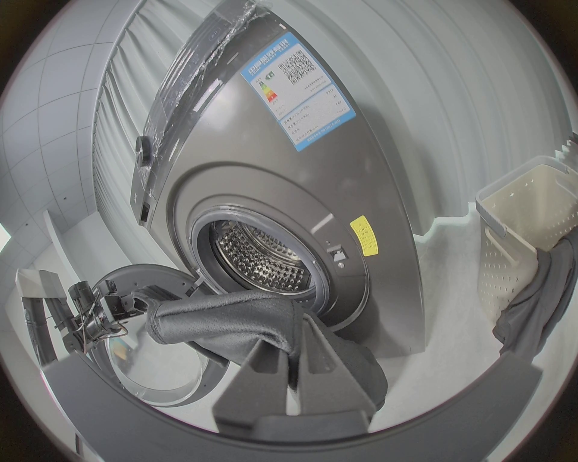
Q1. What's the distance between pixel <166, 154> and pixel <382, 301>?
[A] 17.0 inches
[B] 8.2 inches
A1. A

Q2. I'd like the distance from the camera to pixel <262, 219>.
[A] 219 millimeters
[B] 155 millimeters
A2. A

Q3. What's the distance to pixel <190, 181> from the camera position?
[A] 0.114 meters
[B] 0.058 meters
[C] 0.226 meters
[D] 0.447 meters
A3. C

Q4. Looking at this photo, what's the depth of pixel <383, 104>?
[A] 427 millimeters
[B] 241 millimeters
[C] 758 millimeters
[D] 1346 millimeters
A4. A

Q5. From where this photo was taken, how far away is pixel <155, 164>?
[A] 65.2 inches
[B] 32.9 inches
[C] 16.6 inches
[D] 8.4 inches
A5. D

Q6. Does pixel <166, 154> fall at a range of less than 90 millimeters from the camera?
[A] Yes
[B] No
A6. B

